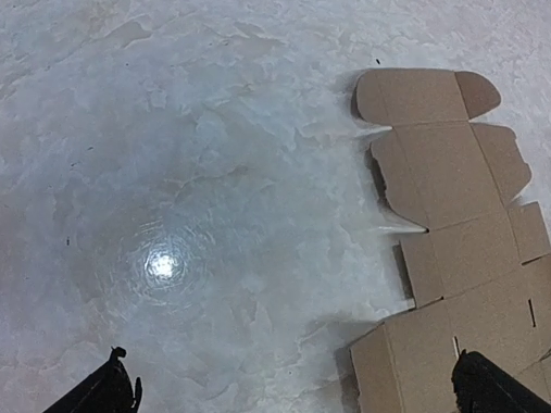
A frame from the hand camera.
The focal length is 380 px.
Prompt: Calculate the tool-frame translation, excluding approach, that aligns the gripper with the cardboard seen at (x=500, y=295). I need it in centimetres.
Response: Right by 19.8 centimetres, down by 13.7 centimetres.

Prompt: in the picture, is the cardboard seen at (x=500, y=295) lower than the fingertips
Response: No.

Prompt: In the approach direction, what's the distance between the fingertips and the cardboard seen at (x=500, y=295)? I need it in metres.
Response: 0.175 metres.

